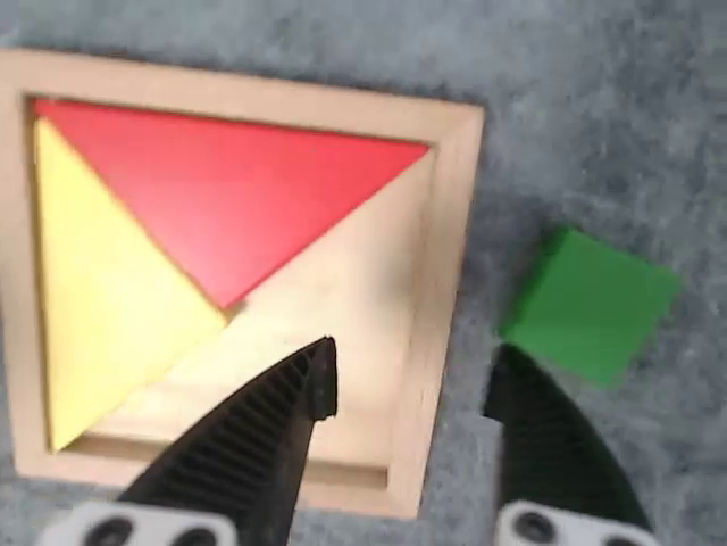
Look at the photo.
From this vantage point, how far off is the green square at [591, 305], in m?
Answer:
0.147 meters.
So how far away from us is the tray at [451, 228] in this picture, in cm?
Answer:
Roughly 14.7 centimeters.
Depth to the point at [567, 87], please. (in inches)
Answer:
5.6 inches or so.
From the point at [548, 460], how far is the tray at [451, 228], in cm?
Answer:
7.4 centimeters or so.
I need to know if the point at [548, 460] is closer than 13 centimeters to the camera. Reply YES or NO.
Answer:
YES
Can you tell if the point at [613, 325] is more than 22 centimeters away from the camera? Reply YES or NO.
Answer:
NO
